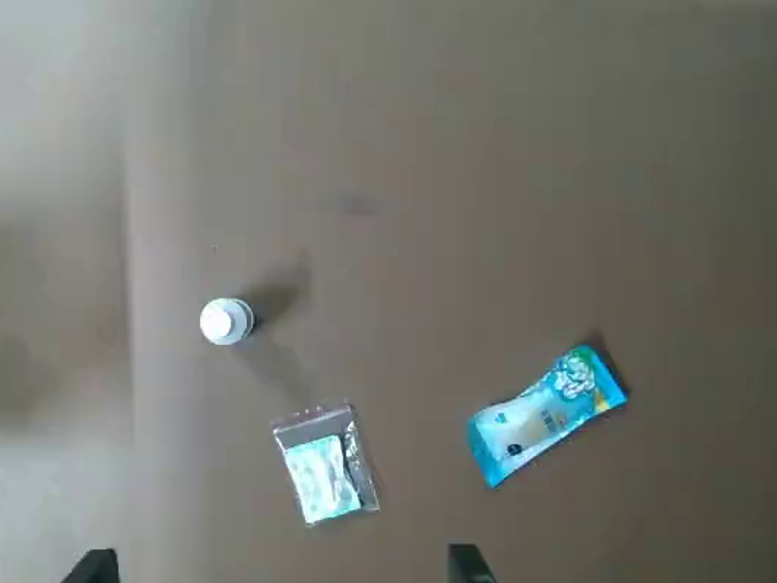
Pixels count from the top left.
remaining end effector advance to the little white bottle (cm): 37.3
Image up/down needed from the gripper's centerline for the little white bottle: up
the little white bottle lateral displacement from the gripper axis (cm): left 7.9
